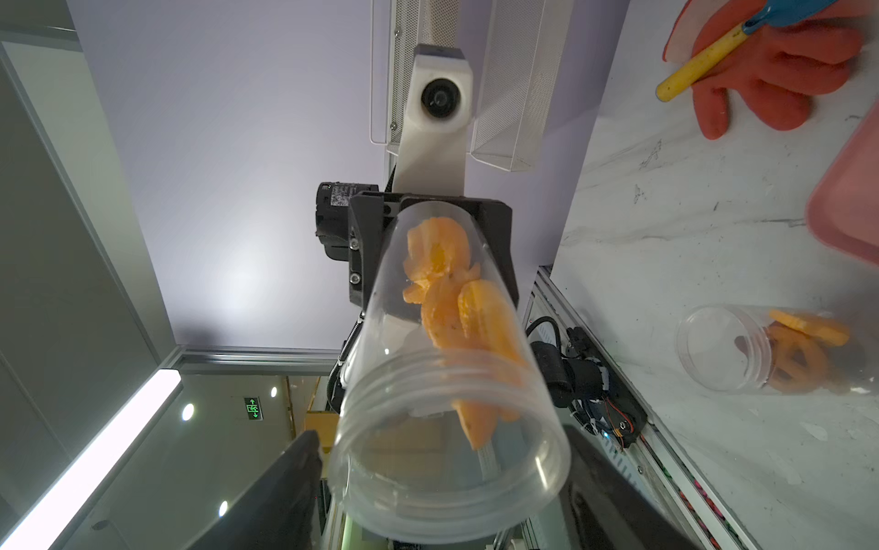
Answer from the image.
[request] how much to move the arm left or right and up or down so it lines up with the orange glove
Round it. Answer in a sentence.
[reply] That's 0.33 meters to the right and 0.12 meters up.
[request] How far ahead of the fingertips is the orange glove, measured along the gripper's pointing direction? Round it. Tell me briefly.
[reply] The orange glove: 0.27 meters.
